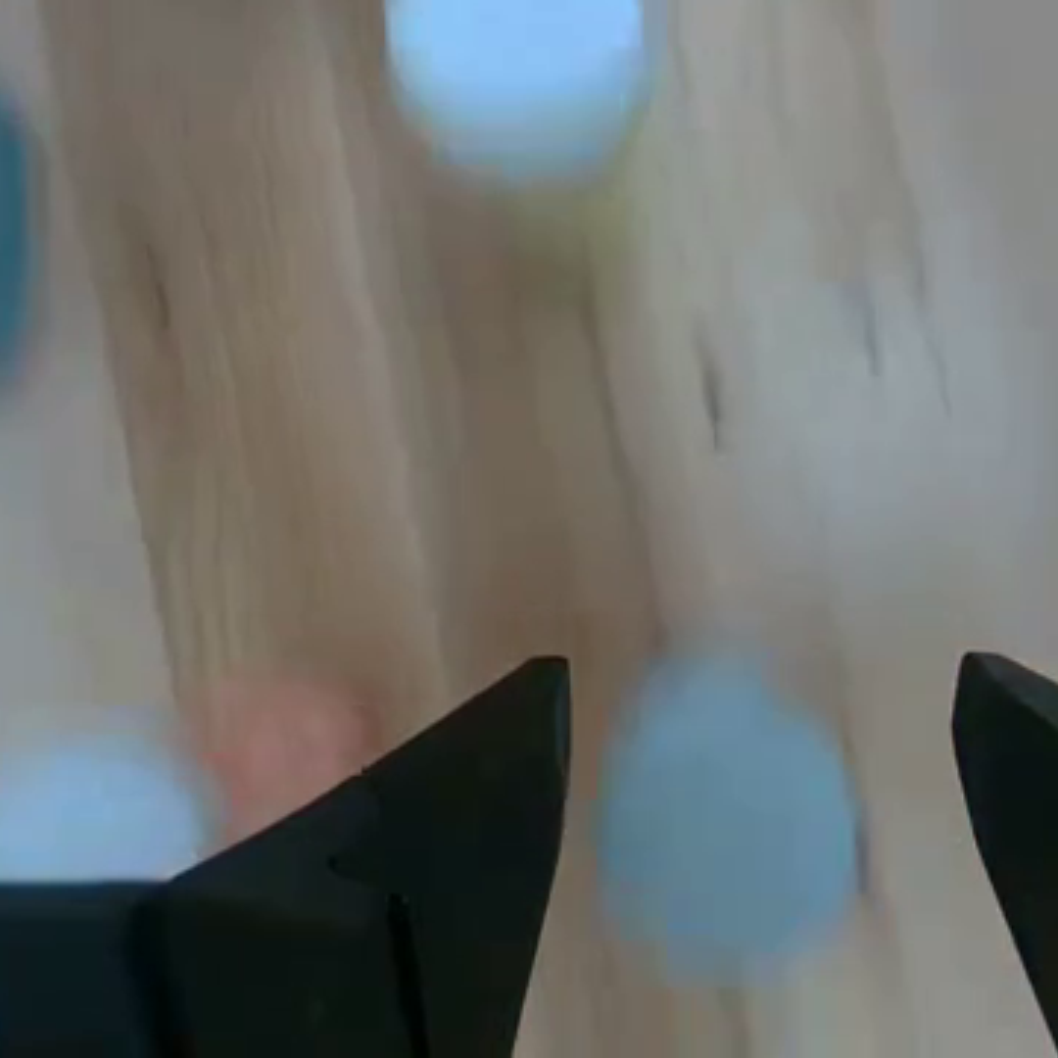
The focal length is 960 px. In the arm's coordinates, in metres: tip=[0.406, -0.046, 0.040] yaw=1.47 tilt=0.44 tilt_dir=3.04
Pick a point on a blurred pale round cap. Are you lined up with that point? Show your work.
Blurred pale round cap: at (727, 809)
Going straight down, the gripper lands at: (767, 700)
Offset right in the image ≈ -0.005 m
Offset up in the image ≈ -0.012 m
Image right, in the arm's axes = (cos(yaw), sin(yaw)) = (cos(1.47), sin(1.47)) = (0.101, 0.995)
Image up, in the arm's axes = (-sin(yaw), cos(yaw)) = (-0.995, 0.101)
Move = offset right × image right + offset up × image up = -0.005 × (0.101, 0.995) + (-0.012) × (-0.995, 0.101) = (0.011, -0.006) m
Goal = tip + move = (0.406, -0.046) + (0.011, -0.006) = (0.417, -0.052) m
Distance to move = √(0.011² + (-0.006)²) = 0.013 m
Lined up (within 0.02 m)? 0.013 < 0.02, so yes
